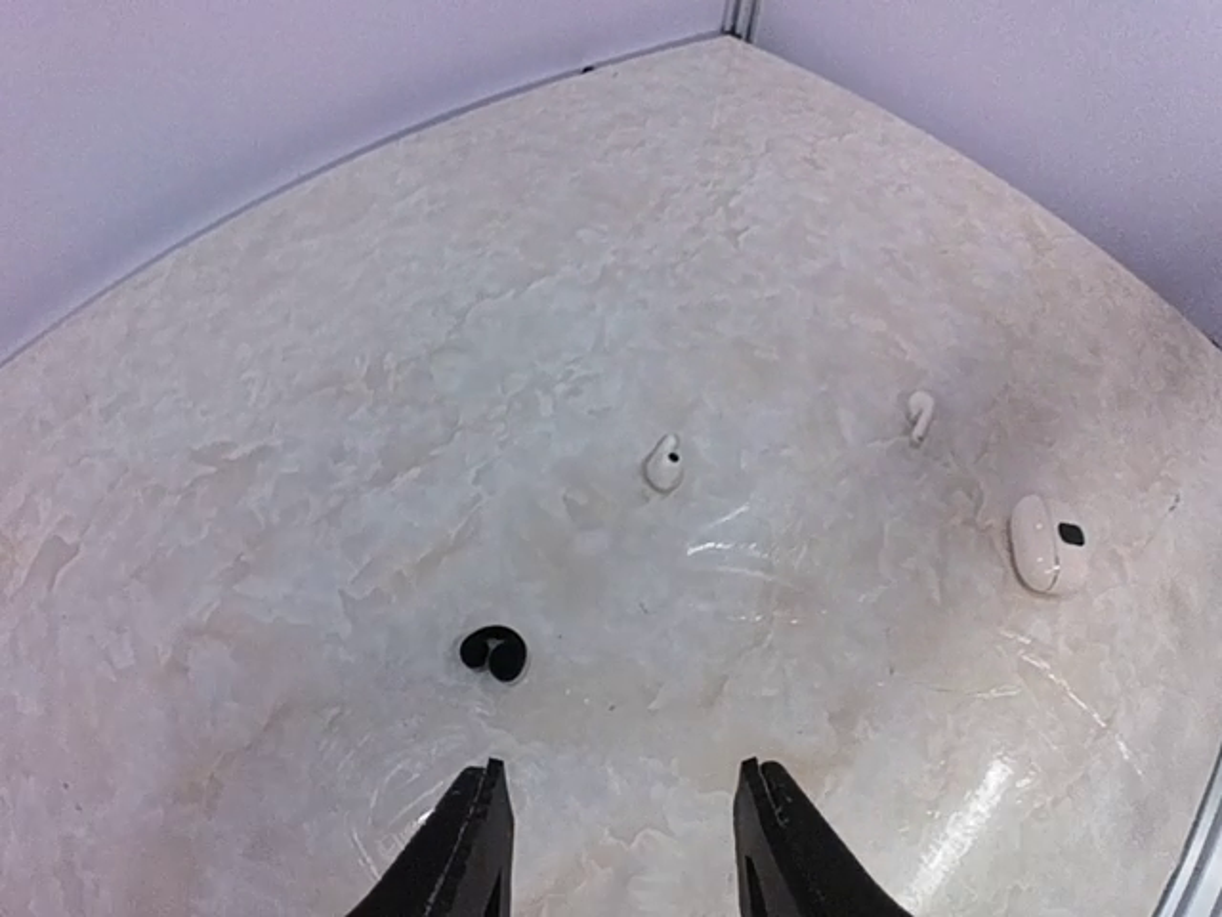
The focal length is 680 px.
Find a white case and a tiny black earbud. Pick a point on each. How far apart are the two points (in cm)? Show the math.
White case: at (1047, 543), depth ~ 28.6 cm
Tiny black earbud: at (495, 652), depth ~ 25.8 cm
Gap in the image plane ~ 26.4 cm
Depth gap = 28.6 - 25.8 = 2.8 cm
Total distance = sqrt(gap in the image plane**2 + depth gap**2) = sqrt(26.4**2 + 2.8**2) = 26.5 cm
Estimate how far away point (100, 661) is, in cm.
24.1
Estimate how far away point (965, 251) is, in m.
0.45
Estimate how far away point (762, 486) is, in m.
0.32
